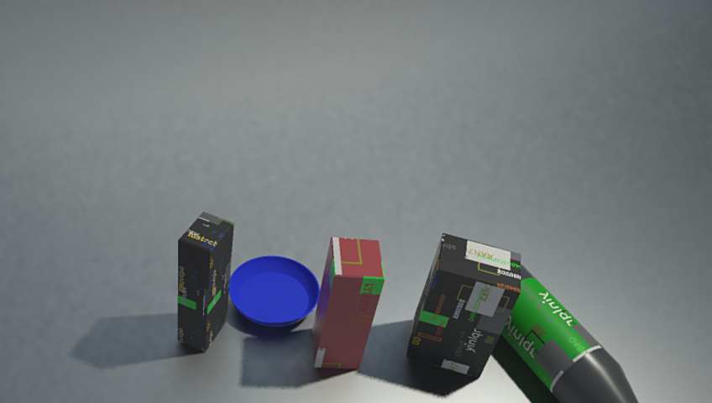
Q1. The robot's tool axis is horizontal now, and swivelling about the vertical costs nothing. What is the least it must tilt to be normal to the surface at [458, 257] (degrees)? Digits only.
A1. 90

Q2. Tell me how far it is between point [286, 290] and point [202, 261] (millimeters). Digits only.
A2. 109

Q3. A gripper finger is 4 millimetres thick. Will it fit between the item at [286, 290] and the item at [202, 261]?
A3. yes

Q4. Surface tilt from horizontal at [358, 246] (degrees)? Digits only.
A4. 0

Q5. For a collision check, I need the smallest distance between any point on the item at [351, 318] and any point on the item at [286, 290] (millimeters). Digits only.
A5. 4

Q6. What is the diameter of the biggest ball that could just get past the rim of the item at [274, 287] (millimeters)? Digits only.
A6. 61

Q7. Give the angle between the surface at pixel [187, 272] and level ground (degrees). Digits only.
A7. 90

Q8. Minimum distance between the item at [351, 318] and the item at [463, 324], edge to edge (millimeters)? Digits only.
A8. 33

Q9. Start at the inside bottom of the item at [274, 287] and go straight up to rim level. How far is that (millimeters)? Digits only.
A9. 10

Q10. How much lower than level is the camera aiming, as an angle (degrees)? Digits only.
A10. 39

